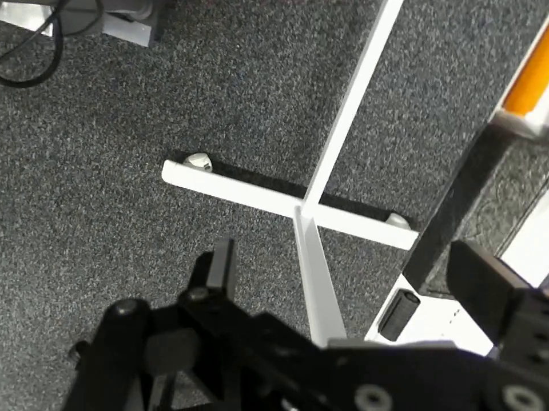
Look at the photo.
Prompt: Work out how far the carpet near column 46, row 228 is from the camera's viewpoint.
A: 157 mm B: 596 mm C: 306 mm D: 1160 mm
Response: D: 1160 mm

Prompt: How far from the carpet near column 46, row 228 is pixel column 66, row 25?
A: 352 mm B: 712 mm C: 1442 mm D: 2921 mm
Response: B: 712 mm

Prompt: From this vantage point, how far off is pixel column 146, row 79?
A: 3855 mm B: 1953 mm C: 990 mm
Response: C: 990 mm

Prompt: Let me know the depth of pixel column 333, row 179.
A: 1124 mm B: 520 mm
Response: A: 1124 mm

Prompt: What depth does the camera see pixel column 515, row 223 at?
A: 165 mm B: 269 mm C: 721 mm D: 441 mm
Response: B: 269 mm

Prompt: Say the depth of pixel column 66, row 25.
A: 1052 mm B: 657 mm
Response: B: 657 mm

